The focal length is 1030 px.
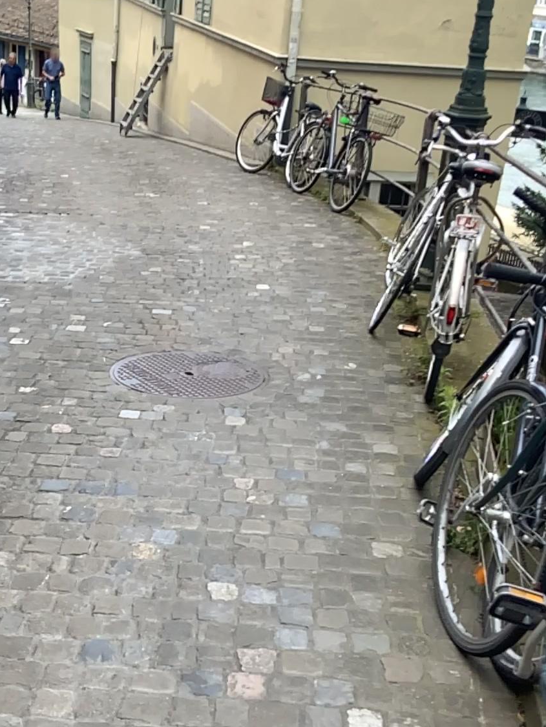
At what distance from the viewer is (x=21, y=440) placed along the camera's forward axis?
12.1ft

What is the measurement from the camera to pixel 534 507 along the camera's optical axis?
2.59 meters

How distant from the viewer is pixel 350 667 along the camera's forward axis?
2485mm

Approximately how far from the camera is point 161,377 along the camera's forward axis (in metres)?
4.51

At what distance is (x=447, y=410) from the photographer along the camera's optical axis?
4.08 meters

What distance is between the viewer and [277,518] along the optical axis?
128 inches

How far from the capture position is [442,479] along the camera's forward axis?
2.94m

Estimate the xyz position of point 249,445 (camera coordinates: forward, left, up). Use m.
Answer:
(3.81, 0.09, -0.30)

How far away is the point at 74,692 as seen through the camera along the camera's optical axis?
91.1 inches

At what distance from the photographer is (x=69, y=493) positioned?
330 cm

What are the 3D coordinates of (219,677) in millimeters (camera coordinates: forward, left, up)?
(2413, 126, -743)
